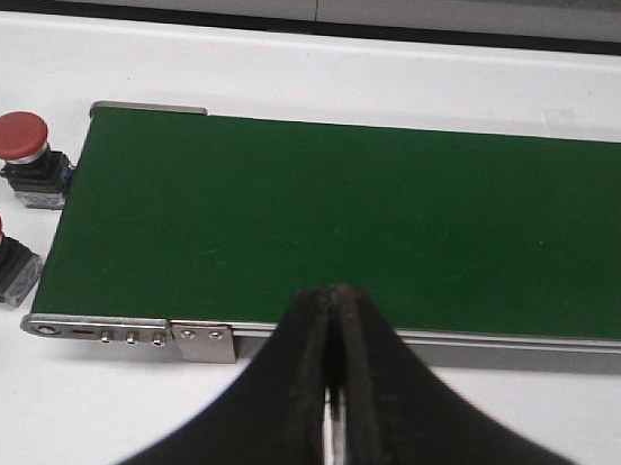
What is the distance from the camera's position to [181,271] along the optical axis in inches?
12.90

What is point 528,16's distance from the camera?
500 mm

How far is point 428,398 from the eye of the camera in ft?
0.233

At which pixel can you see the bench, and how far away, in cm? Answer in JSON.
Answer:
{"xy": [439, 73], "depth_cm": 51.0}

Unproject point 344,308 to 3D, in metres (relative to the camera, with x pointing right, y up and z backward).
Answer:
(0.006, -0.014, -0.100)

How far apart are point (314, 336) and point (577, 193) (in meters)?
0.336

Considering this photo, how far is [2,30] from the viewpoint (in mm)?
499

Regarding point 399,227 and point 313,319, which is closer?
point 313,319

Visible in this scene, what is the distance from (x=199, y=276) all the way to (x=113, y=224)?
64 mm

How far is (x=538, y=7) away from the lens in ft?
1.599

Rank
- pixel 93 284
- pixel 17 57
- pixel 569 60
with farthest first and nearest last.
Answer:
pixel 569 60, pixel 17 57, pixel 93 284

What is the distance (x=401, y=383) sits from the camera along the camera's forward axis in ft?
0.246

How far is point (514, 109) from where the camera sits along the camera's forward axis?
0.494 meters

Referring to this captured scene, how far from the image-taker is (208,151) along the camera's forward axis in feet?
1.215

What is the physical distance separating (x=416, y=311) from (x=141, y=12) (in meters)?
0.387

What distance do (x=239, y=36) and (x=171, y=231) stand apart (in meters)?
0.255

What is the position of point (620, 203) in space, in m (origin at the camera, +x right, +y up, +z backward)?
(0.208, 0.019, -0.369)

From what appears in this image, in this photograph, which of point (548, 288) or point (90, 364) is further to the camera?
point (90, 364)
